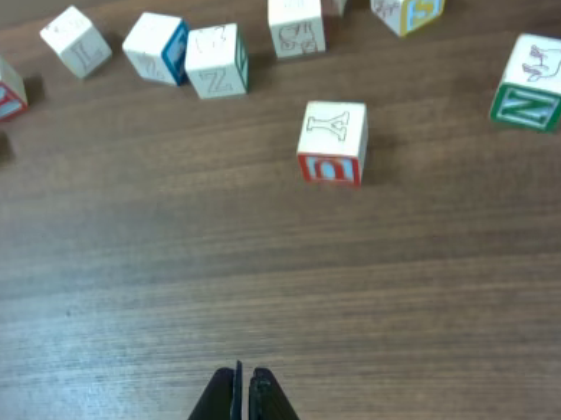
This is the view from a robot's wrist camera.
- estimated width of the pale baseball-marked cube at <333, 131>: 3.2 centimeters
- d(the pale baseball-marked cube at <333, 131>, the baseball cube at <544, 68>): 9.9 centimeters
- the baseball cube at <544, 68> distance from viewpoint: 21.2 centimeters
